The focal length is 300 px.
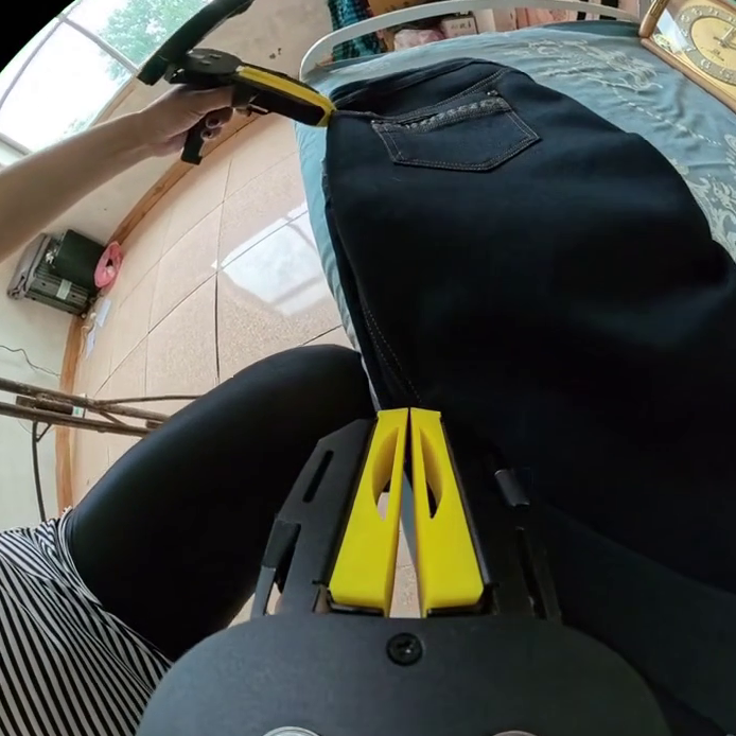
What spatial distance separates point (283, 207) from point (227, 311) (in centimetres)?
52.4

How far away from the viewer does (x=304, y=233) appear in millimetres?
1136

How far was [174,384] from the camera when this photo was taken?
46.99 inches

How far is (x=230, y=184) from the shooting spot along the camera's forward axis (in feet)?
5.084

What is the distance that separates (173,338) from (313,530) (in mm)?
1559

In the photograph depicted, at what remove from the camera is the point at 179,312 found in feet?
4.416

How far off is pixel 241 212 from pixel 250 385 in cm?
154.0

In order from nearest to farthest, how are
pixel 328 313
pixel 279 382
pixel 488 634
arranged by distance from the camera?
1. pixel 488 634
2. pixel 279 382
3. pixel 328 313

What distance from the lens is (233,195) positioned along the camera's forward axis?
4.857 ft

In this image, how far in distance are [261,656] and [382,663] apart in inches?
0.88

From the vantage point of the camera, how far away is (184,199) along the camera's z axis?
180.2 centimetres

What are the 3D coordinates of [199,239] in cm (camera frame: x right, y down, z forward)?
(-94.3, -74.2, 148.6)

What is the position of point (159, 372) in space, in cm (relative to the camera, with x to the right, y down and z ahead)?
(-101.3, -1.7, 127.4)

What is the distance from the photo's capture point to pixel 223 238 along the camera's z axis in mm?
1377

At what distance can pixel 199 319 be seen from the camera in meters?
1.246

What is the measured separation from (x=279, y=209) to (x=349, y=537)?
147.3 cm

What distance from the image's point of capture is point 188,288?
1.374m

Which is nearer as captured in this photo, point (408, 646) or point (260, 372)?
point (408, 646)

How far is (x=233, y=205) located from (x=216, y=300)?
624 millimetres

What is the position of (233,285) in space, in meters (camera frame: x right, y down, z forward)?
(-0.575, -0.362, 1.213)

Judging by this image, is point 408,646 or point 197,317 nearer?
point 408,646

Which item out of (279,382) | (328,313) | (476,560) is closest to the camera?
(476,560)

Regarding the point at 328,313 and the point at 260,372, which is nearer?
the point at 260,372
